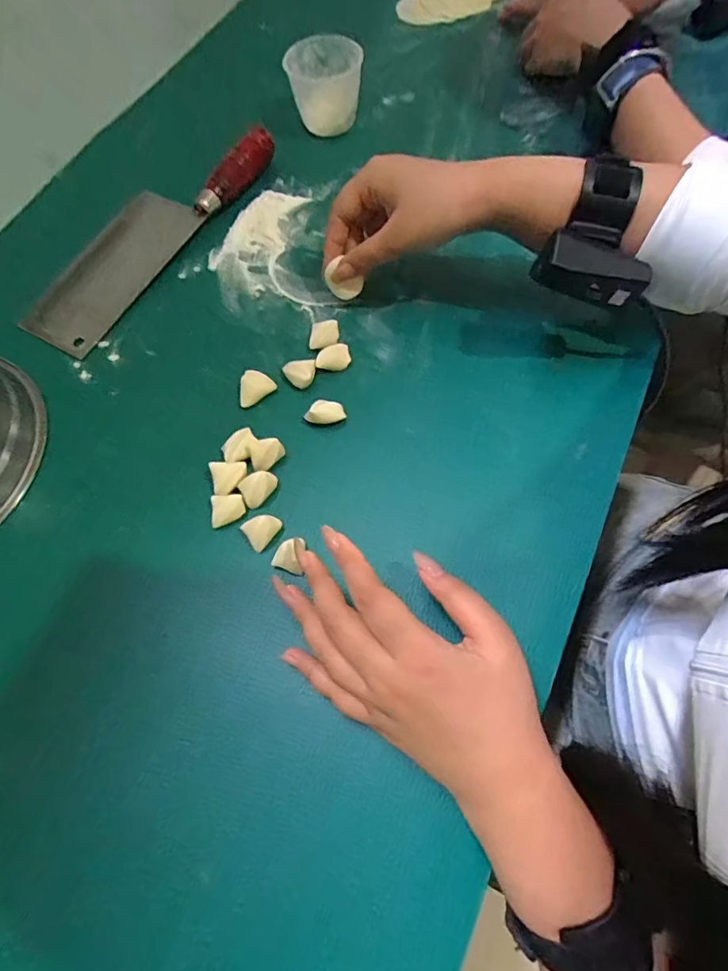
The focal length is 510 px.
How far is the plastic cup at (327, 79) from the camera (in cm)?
49.9
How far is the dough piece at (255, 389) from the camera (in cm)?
39.0
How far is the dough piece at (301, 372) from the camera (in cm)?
39.4
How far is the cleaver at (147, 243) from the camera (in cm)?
45.3
